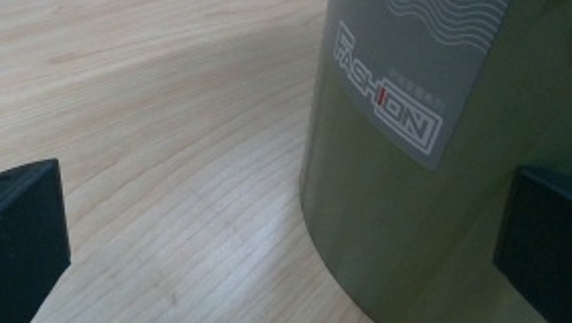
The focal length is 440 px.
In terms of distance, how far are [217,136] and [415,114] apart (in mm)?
123

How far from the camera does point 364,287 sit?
0.508 feet

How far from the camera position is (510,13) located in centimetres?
8.8

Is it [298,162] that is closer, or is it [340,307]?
[340,307]

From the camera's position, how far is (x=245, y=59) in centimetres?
27.3

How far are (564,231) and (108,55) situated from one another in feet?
0.80

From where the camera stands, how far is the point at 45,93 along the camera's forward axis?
8.52 inches

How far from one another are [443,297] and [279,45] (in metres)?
0.21

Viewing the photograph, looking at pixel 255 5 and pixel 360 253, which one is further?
pixel 255 5

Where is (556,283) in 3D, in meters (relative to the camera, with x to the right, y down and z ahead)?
(0.046, 0.021, 0.080)

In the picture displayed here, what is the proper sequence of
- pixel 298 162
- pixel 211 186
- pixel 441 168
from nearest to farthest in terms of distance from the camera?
pixel 441 168
pixel 211 186
pixel 298 162

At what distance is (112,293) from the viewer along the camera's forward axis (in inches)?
5.75

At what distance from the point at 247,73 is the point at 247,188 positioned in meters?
0.09

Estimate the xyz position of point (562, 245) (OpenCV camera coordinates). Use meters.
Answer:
(0.046, 0.014, 0.078)

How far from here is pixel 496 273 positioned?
0.333 ft

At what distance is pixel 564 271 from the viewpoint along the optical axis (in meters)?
0.08

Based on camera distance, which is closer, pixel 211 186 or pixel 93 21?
pixel 211 186

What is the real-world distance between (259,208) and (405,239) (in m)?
0.07

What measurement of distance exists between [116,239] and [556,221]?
0.14m

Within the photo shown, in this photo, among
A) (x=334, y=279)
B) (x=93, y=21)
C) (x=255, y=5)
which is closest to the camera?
(x=334, y=279)

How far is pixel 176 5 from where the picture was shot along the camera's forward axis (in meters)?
0.32

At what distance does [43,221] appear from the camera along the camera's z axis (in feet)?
0.26

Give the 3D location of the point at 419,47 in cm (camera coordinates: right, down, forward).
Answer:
(3.0, -2.6, 10.5)
